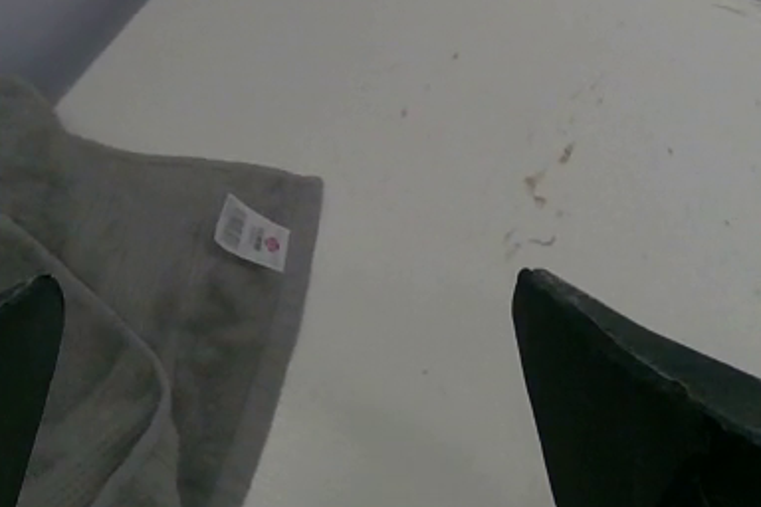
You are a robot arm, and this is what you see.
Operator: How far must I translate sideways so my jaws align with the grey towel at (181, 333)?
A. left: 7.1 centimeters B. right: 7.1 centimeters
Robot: A. left: 7.1 centimeters
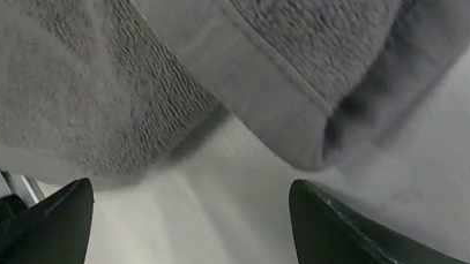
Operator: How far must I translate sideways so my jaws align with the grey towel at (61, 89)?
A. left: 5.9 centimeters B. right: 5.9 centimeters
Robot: A. left: 5.9 centimeters
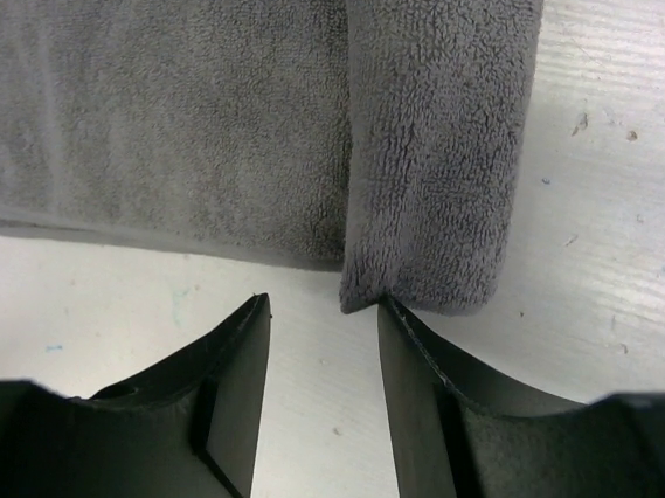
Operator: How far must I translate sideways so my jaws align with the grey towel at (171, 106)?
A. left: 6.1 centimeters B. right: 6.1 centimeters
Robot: A. left: 6.1 centimeters
